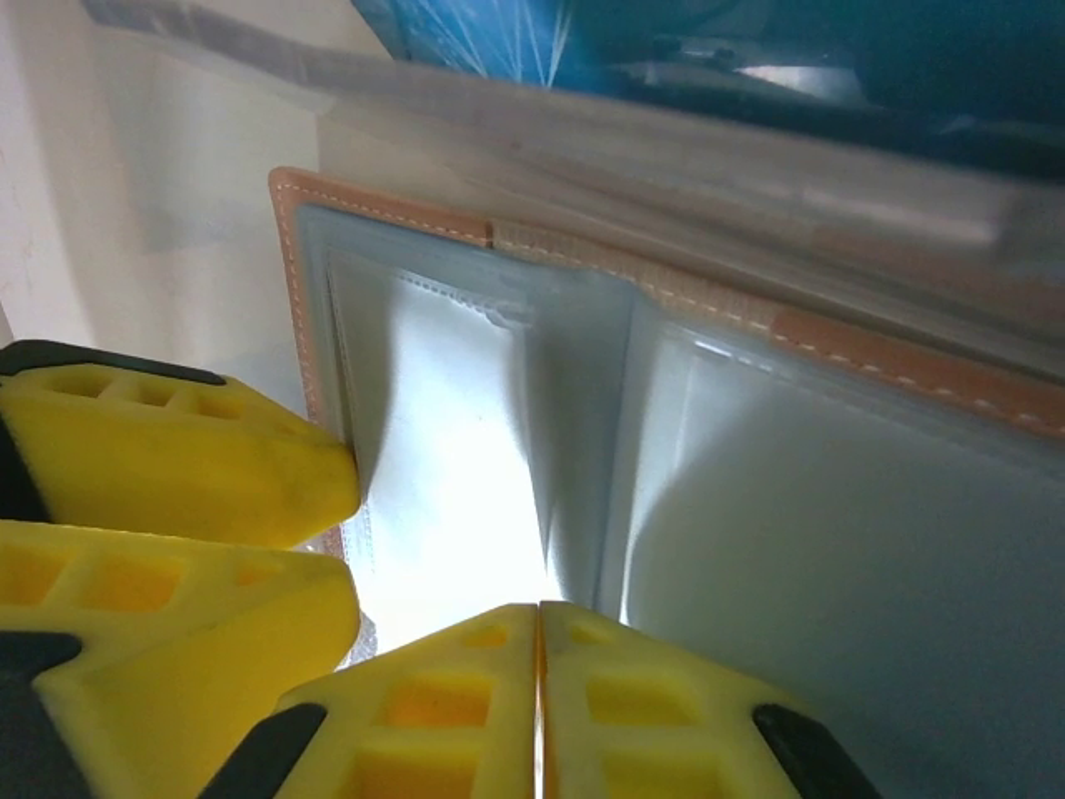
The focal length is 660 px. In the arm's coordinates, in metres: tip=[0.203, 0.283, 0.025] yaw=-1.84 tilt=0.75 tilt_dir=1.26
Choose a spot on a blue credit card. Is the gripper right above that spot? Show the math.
Blue credit card: pixel (475, 30)
Where the gripper would land: (596, 588)
Error right in the picture ≈ -0.024 m
Error up in the picture ≈ 0.077 m
Picture right, in the arm's axes = (cos(yaw), sin(yaw)) = (cos(-1.84), sin(-1.84)) = (-0.266, -0.964)
Picture up, in the arm's axes = (-sin(yaw), cos(yaw)) = (0.964, -0.266)
Move = error right * picture right + error up * picture up = -0.024 * (-0.266, -0.964) + 0.077 * (0.964, -0.266) = (0.081, 0.003) m
Target = tip + move = (0.203, 0.283) + (0.081, 0.003) = (0.284, 0.286) m
Length of the move = sqrt(0.081^2 + 0.003^2) = 0.081 m
Lined up (within 0.02 m)? 0.081 >= 0.02, so no
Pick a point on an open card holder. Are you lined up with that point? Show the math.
Open card holder: pixel (782, 483)
Where the gripper would land: (596, 588)
Error right in the picture ≈ 0.025 m
Error up in the picture ≈ 0.030 m
Picture right, in the arm's axes = (cos(yaw), sin(yaw)) = (cos(-1.84), sin(-1.84)) = (-0.266, -0.964)
Picture up, in the arm's axes = (-sin(yaw), cos(yaw)) = (0.964, -0.266)
Move = error right * picture right + error up * picture up = 0.025 * (-0.266, -0.964) + 0.030 * (0.964, -0.266) = (0.022, -0.032) m
Target = tip + move = (0.203, 0.283) + (0.022, -0.032) = (0.225, 0.251) m
Length of the move = sqrt(0.022^2 + (-0.032)^2) = 0.039 m
Lined up (within 0.02 m)? 0.039 >= 0.02, so no
